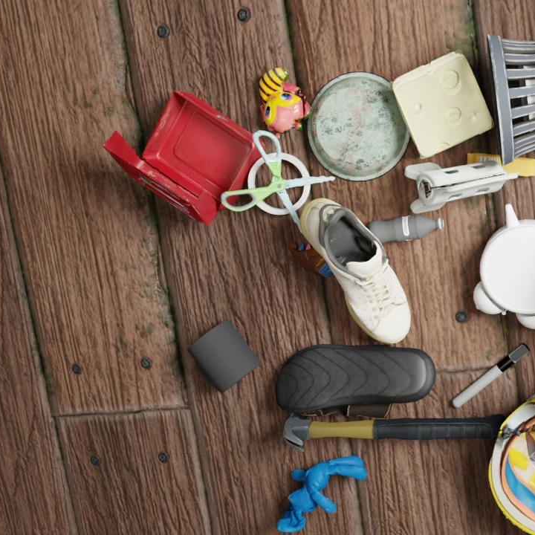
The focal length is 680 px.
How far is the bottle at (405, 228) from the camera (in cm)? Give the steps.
Edges: (373, 233), (443, 222)
True span across the view ≈ 10.4 cm
Span in pixels = √((443 - 373)² + (233 - 222)²) = 71 px
Depth = focal length · true span / span in pixels = 680 · 10.4 / 71 = 99.6 cm
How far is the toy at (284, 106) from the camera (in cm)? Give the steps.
Edges: (277, 67), (277, 137)
True span across the view ≈ 10.2 cm
Span in pixels = 137 - 67 = 70 px
Depth = focal length · true span / span in pixels = 680 · 10.2 / 70 = 99.1 cm
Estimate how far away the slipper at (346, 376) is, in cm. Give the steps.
Edges: (276, 379), (435, 382)
True span across the view ≈ 23.9 cm
Span in pixels = √((435 - 276)² + (382 - 379)²) = 159 px
Depth = focal length · true span / span in pixels = 680 · 23.9 / 159 = 102.2 cm
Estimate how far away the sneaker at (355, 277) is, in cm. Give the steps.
Edges: (318, 198), (402, 340)
True span across the view ≈ 23.0 cm
Span in pixels = √((402 - 318)² + (340 - 198)²) = 165 px
Depth = focal length · true span / span in pixels = 680 · 23.0 / 165 = 94.8 cm
